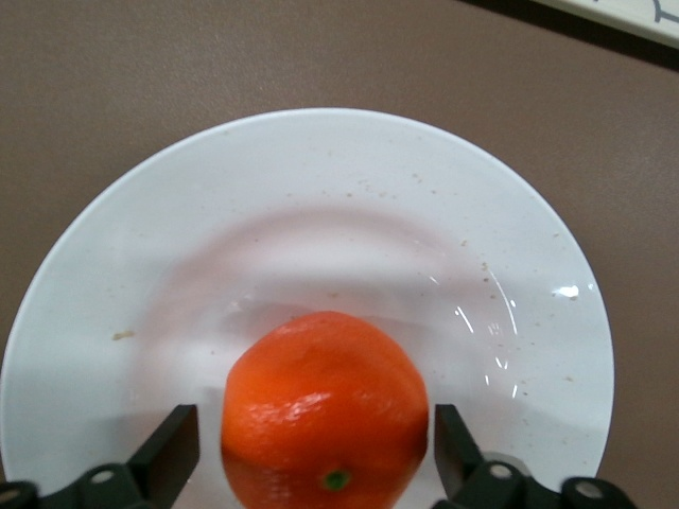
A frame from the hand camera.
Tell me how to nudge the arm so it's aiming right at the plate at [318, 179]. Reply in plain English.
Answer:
The horizontal and vertical correction to target the plate at [318, 179] is 0.1 inches right and 3.6 inches up.
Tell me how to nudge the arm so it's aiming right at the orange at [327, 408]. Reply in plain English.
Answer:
The horizontal and vertical correction to target the orange at [327, 408] is 0.2 inches right and 0.9 inches up.
